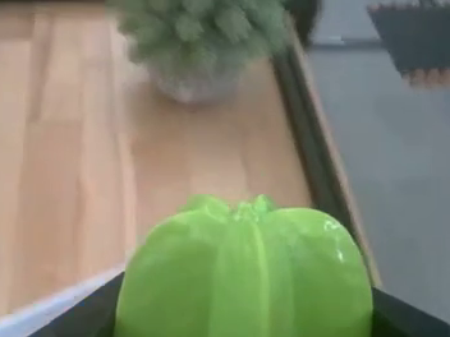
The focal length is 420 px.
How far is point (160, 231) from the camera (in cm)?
8.3
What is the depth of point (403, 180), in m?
1.419
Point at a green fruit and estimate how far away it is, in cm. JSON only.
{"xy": [244, 313], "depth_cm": 7.2}
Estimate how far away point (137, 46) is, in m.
0.330
